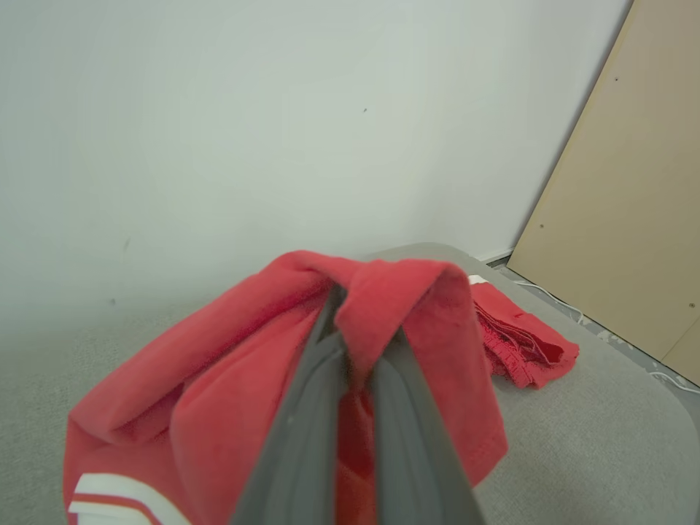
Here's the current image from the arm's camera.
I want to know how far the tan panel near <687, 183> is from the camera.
About 1.02 meters from the camera.
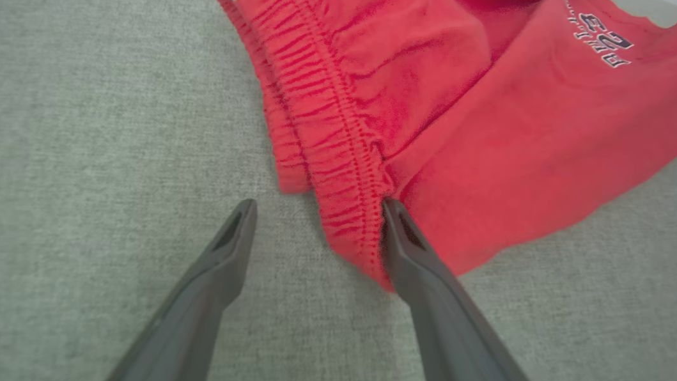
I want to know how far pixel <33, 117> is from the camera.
About 0.09 meters from the camera.
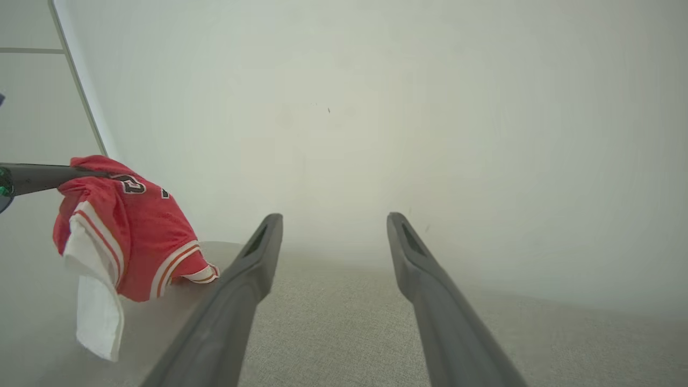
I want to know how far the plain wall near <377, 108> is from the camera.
About 0.47 meters from the camera.
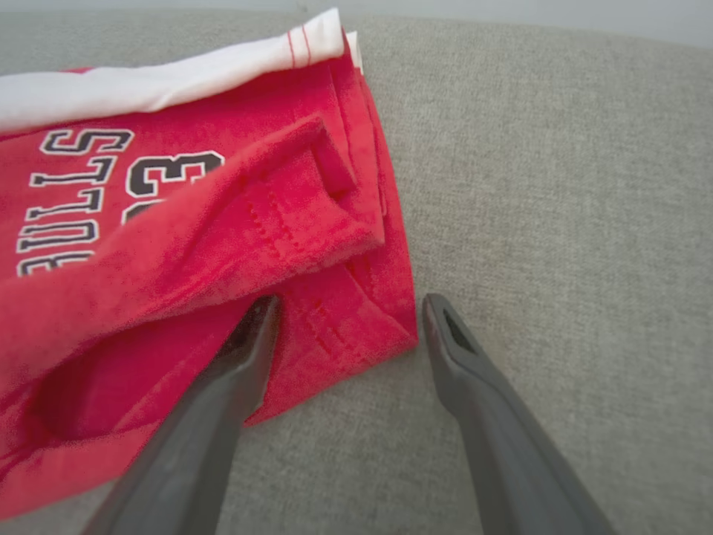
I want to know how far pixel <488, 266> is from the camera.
About 0.11 meters from the camera.
